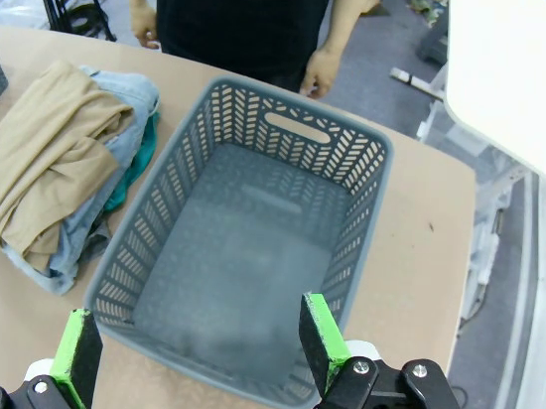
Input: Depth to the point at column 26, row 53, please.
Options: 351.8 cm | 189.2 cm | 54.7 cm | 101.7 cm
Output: 54.7 cm
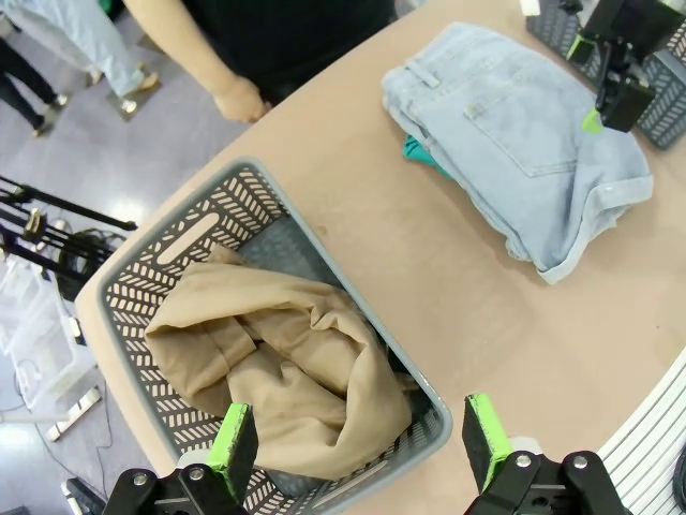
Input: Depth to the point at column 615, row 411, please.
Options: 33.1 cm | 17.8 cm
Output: 33.1 cm
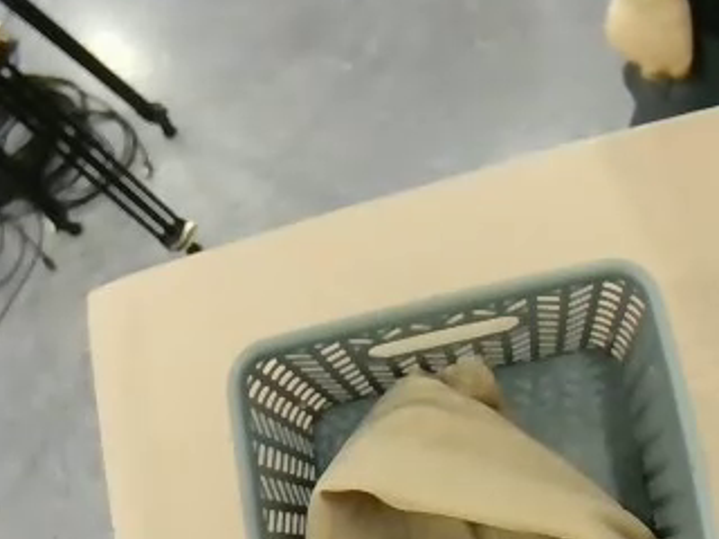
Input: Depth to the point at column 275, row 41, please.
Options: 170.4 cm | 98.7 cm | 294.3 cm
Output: 170.4 cm
